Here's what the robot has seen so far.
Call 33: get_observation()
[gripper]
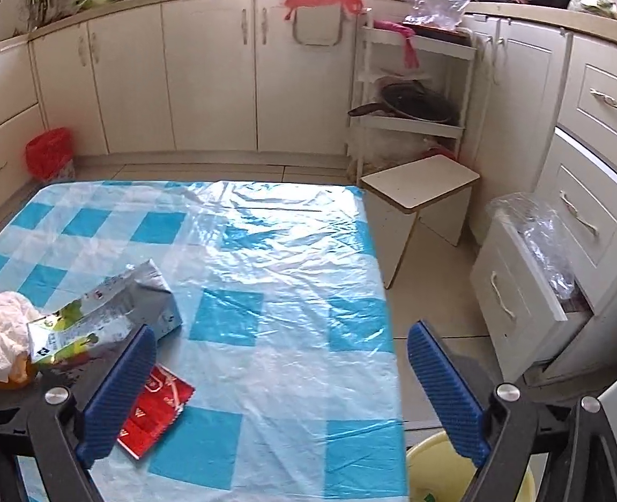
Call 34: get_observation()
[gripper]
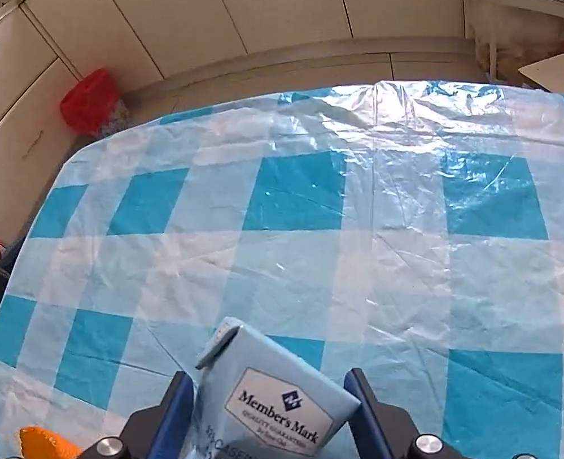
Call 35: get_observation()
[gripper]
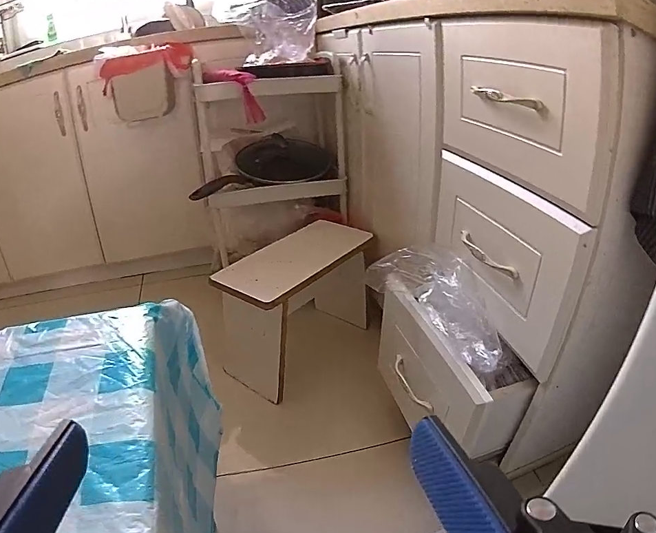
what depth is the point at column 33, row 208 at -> about 1.107 meters
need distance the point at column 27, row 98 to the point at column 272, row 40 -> about 0.743 meters
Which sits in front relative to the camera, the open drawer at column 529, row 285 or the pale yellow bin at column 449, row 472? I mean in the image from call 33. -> the pale yellow bin
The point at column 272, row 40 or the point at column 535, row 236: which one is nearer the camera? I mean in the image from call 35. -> the point at column 535, row 236
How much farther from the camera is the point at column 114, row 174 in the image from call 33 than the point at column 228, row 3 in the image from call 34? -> 0.341 meters
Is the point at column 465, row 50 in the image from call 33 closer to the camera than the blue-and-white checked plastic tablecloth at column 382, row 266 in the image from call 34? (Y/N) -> N
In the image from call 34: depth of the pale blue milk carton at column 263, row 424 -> about 0.082 meters
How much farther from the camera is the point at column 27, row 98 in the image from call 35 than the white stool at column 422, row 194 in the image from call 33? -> 0.178 meters
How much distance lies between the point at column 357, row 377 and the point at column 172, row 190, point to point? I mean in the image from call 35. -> about 0.787 meters
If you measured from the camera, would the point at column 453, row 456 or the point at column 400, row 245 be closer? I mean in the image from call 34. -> the point at column 453, row 456
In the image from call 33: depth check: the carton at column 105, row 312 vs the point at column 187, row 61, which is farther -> the point at column 187, row 61
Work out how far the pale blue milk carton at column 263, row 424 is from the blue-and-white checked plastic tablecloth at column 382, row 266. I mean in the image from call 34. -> about 0.097 meters
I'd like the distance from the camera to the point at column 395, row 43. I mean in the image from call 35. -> about 0.736 meters
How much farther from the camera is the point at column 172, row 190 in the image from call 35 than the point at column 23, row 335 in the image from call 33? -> 1.054 meters
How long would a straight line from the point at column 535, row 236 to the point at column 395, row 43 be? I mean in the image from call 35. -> about 0.472 meters
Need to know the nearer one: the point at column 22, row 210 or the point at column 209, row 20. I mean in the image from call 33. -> the point at column 22, row 210
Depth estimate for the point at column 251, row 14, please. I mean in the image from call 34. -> about 1.003 meters
